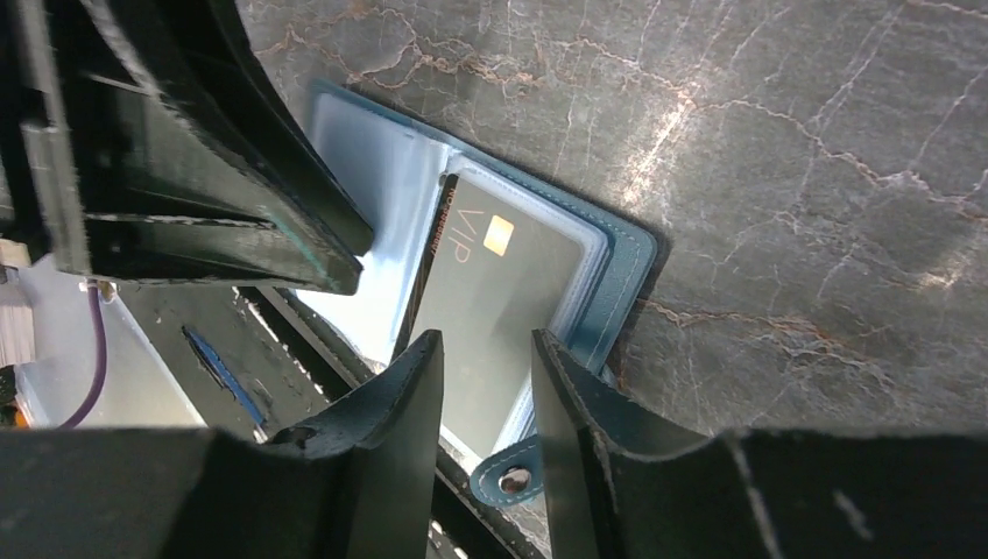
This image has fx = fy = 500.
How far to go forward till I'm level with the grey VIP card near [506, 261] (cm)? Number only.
2.4
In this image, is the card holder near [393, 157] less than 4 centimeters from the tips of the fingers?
no
